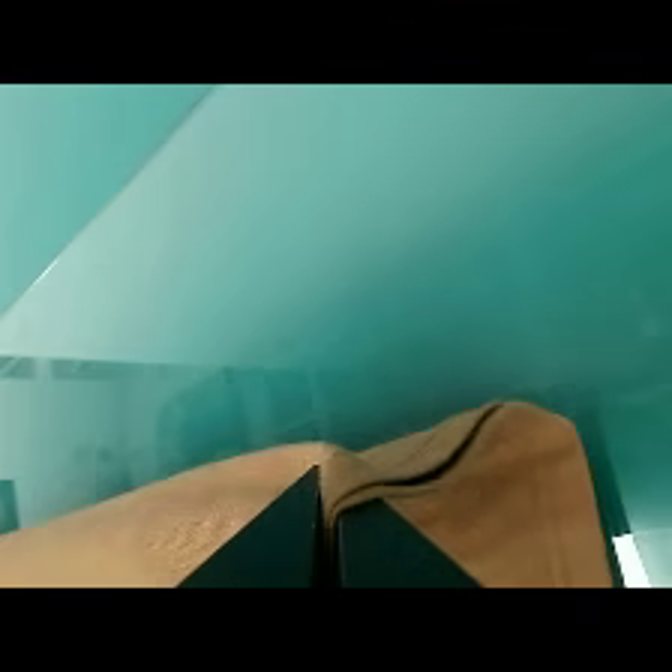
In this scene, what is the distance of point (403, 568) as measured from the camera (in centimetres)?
13.2

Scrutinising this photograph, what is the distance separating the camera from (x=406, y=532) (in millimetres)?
148

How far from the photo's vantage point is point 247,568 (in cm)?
13.3

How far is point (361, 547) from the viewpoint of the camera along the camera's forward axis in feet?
0.467

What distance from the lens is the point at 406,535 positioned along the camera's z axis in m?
0.146

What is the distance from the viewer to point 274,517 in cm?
15.8

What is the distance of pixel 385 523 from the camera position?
0.152 m
